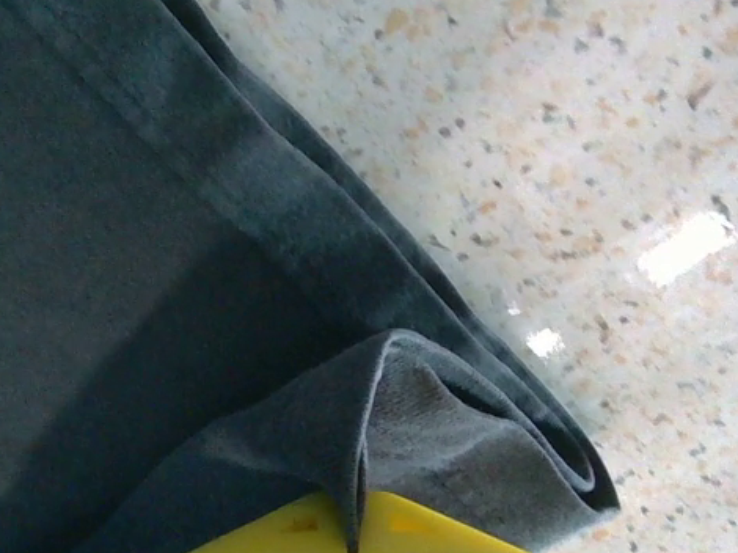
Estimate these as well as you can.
(1) in the picture how much farther away point (658, 336) is than point (228, 30)
In inches, please. Leave out the unit.
Solution: 0.9
(2) in the picture how much farther away point (726, 523) is than point (113, 44)
In inches, please. Leave out the unit.
Solution: 1.8
(3) Estimate the distance between the camera and point (98, 313). In inches, please. Leave out the unit.
Solution: 5.3
(4) How far is it from point (228, 30) over to point (98, 313)? In inches, please. Leave out the unit.
Solution: 2.7
(5) How much distance separates the camera from point (349, 118)? In inches, please. Leave out the unit.
Solution: 4.7
(6) Estimate depth: point (383, 423). In inches, please. Leave out the unit.
Solution: 4.7
(7) Find the distance between point (658, 336) and point (726, 523). In inches, please. Leave out the unit.
Solution: 2.4
